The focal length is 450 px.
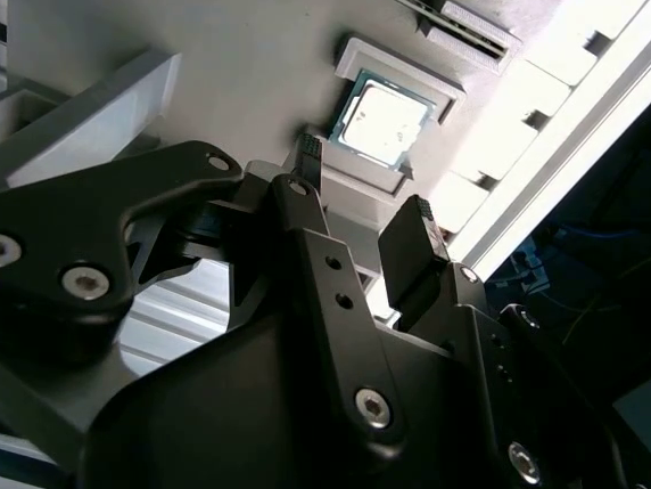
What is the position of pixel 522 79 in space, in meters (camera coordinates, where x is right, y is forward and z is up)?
(0.094, 0.211, 0.078)

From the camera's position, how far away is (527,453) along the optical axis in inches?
2.94

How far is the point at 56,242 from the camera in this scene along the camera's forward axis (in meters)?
0.071

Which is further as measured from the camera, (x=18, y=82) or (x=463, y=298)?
(x=18, y=82)

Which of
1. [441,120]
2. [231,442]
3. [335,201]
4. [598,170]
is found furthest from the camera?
[598,170]

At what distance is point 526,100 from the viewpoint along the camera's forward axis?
217 millimetres

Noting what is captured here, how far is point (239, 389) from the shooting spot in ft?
0.223

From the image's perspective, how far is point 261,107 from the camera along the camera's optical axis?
0.219 meters

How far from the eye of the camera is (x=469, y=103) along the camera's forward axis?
0.214m

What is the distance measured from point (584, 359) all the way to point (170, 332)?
1552 millimetres

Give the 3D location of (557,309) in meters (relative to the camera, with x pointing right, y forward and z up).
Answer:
(0.712, 1.373, -0.200)

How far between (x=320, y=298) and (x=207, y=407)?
0.091ft

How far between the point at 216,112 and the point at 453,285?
0.154 m

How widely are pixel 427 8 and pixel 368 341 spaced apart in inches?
6.15

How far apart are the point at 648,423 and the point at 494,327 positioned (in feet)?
5.996

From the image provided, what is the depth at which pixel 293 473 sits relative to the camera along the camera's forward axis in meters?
0.062

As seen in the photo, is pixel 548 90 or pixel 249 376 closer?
pixel 249 376

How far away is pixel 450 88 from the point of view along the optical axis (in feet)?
0.657

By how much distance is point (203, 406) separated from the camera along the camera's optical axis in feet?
0.207

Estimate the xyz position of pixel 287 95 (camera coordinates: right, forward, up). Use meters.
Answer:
(-0.018, 0.215, 0.072)

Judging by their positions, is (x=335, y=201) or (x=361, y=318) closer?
(x=361, y=318)

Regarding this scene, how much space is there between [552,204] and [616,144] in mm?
995

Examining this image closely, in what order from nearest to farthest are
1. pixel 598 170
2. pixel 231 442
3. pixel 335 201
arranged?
pixel 231 442
pixel 335 201
pixel 598 170
